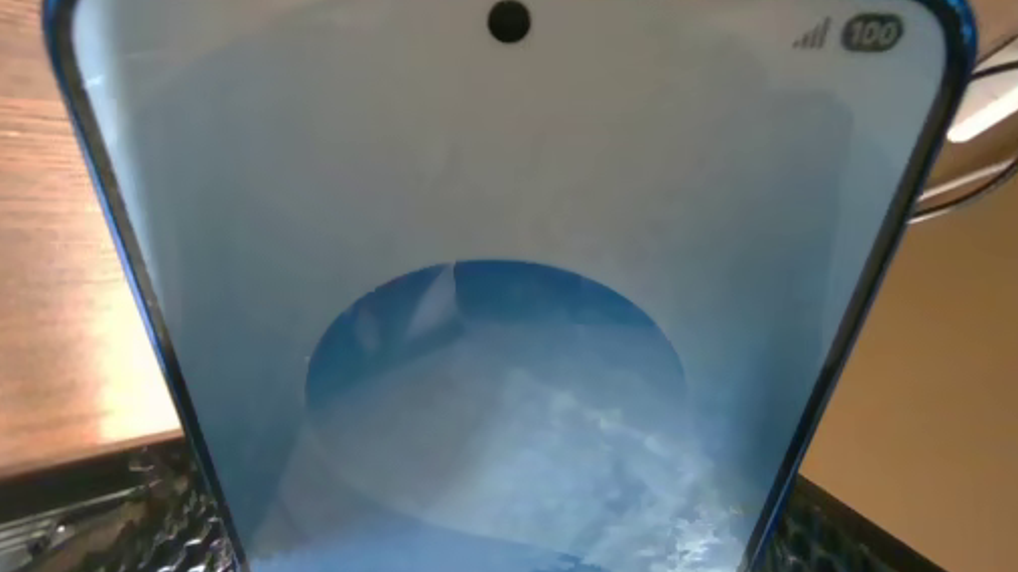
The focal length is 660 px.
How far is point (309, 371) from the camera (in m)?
0.070
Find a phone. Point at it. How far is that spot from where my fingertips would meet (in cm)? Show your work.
Where the fingertips would meet: pixel (499, 500), depth: about 9.5 cm
Phone: pixel (506, 176), depth: about 5.9 cm
Ahead = object depth - fingertip depth = 5.9 - 9.5 = -3.6 cm
Right of the fingertips: about 0.1 cm
Down from the fingertips: about -4.2 cm
Total distance = sqrt(ahead^2 + right^2 + down^2) = sqrt((-3.6)^2 + 0.1^2 + (-4.2)^2) = 5.5 cm
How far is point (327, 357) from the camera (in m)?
0.069
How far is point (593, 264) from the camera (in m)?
0.064
